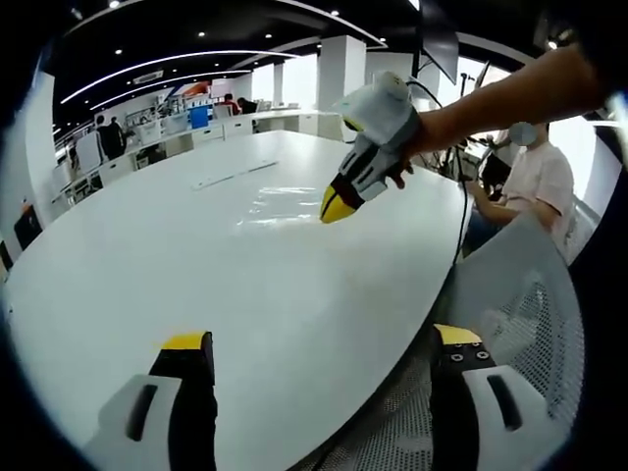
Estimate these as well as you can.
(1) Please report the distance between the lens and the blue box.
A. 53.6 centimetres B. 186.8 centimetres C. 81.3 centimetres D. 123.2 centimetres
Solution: B
